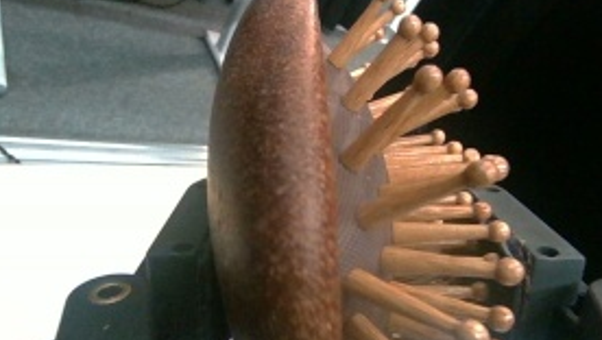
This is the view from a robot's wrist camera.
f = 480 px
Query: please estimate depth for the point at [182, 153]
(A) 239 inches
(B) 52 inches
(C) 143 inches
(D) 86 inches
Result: B
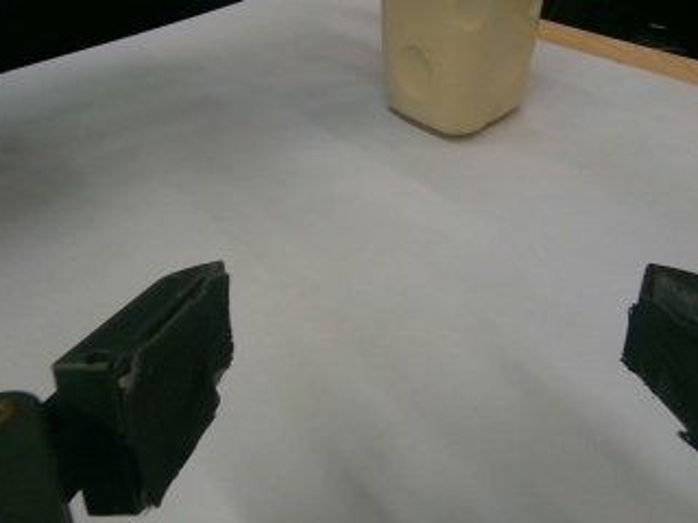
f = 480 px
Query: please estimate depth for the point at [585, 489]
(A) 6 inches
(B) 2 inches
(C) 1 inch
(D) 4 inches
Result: A
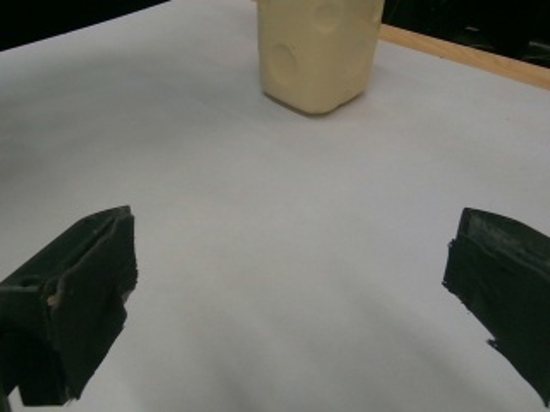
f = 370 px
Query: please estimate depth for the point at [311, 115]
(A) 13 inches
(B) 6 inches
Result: A
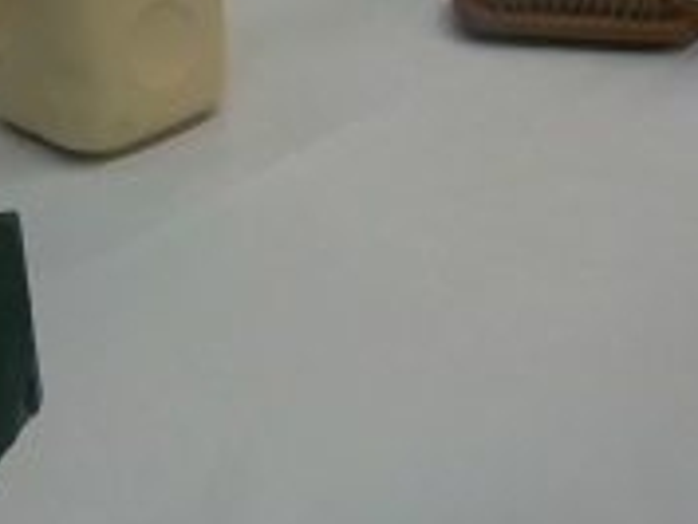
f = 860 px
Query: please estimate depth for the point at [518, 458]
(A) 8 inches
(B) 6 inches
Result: A
